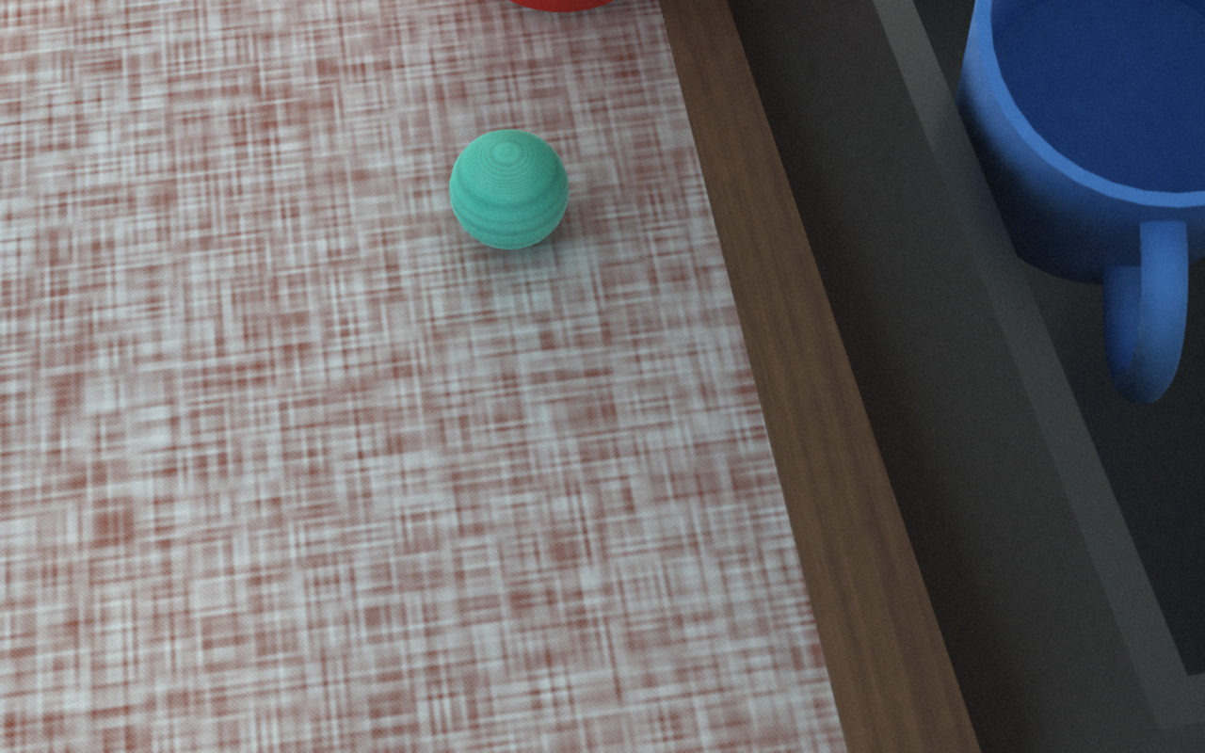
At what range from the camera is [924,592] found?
1.685 feet

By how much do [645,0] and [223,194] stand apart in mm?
149

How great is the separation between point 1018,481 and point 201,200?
27.7 cm

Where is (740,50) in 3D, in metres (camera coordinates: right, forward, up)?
(0.043, 0.615, 0.102)

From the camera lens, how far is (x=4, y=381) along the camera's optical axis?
552 mm

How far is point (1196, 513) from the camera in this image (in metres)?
0.523

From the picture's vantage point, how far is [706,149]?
1.949 feet

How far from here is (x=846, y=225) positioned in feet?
1.730

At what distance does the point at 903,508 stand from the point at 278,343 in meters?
0.182

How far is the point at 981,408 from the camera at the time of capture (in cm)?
43.8

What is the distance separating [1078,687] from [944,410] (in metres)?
0.084

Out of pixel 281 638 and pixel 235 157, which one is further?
pixel 235 157

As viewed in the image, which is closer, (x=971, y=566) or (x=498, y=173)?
(x=971, y=566)

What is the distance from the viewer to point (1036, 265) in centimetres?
52.0

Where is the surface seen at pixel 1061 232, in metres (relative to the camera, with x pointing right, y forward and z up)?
(0.109, 0.467, 0.034)

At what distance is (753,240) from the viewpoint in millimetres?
575

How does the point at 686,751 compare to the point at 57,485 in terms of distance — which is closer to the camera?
the point at 686,751

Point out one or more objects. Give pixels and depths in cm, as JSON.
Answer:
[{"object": "mug", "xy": [1117, 129], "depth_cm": 52.0}]
